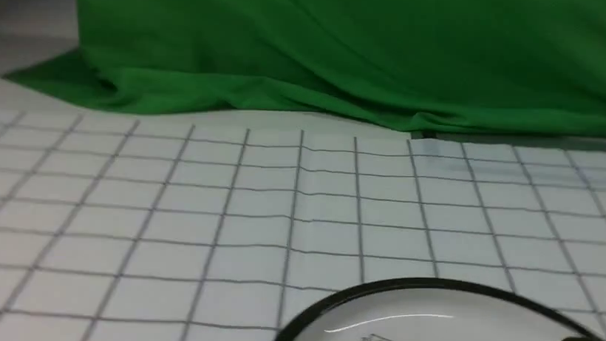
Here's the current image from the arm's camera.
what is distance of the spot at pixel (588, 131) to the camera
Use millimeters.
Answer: 620 millimeters.
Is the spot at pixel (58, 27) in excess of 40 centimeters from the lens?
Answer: Yep.
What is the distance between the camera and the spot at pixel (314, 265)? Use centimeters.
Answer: 41.0 centimeters.
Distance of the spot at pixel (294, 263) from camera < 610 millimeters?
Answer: Yep.
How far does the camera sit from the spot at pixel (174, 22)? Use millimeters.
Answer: 640 millimeters.
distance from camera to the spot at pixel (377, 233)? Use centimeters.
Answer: 45.3 centimeters.
